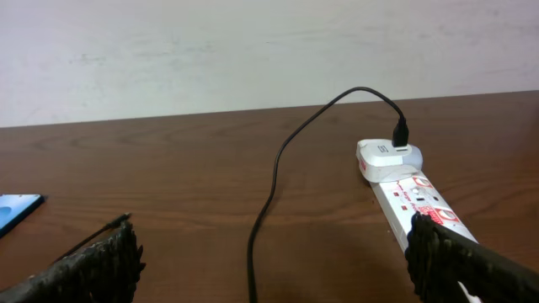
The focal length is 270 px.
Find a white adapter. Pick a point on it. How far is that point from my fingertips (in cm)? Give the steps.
Where the fingertips would meet: pixel (266, 250), depth ≈ 9.5 cm
White adapter: pixel (390, 163), depth ≈ 32.4 cm
Ahead = object depth − fingertip depth = 32.4 − 9.5 = 22.9 cm
Right of the fingertips ≈ 14.7 cm
Down from the fingertips ≈ -1.9 cm
Straight-line distance = √(ahead² + right² + down²) = √(22.9² + 14.7² + (-1.9)²) = 27.3 cm
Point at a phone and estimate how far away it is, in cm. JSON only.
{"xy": [18, 204], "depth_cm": 38.5}
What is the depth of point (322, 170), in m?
0.41
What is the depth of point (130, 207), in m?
0.38
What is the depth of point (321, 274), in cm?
26.2
